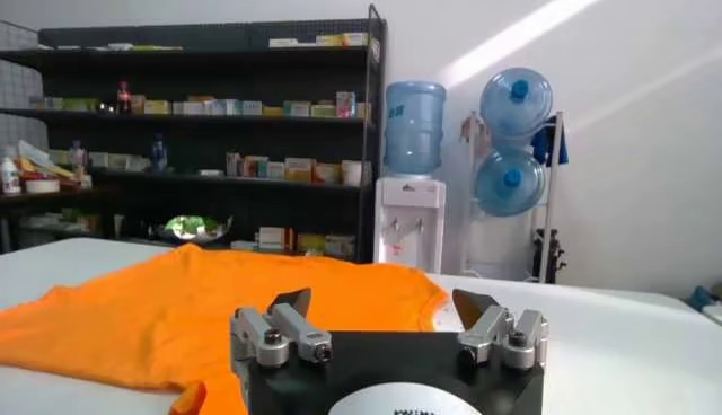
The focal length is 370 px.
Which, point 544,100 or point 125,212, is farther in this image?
point 125,212

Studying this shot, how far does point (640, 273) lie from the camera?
5.927ft

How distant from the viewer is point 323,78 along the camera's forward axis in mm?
1947

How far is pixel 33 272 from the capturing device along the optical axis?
623mm

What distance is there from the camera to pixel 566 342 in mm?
449

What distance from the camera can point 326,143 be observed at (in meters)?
2.007

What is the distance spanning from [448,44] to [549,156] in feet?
2.481

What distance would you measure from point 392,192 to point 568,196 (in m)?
0.919

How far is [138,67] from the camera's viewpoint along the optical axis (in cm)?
207.9

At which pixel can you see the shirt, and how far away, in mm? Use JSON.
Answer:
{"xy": [216, 299], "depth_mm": 537}

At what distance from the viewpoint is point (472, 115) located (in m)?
1.557

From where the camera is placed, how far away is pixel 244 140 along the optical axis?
210.4 centimetres

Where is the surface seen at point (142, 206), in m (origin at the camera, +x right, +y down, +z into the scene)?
(-1.393, -0.013, 2.296)

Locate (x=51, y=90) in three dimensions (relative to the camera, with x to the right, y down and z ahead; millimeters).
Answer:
(-2008, -756, 2342)

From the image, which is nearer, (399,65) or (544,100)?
(544,100)

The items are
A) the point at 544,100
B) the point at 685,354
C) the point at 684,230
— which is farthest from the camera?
the point at 684,230

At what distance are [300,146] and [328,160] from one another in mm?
180

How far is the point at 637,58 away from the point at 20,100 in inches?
134.12
